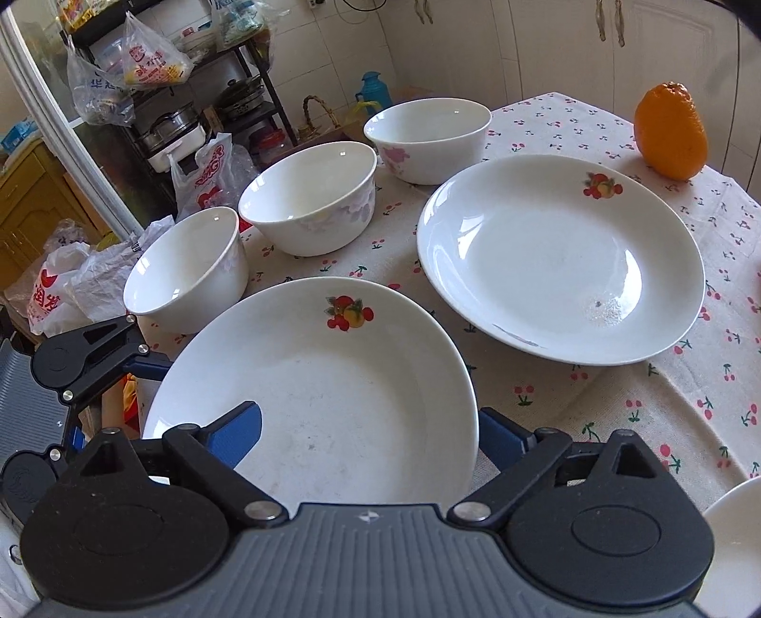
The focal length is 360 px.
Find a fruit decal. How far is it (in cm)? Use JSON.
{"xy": [347, 314], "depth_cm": 17.9}
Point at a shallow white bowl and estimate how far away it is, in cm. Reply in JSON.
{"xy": [318, 211], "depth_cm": 21.2}
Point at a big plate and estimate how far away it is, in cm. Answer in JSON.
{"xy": [566, 260], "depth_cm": 20.5}
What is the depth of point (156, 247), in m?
0.265
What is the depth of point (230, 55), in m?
1.148
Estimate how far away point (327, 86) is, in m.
1.454
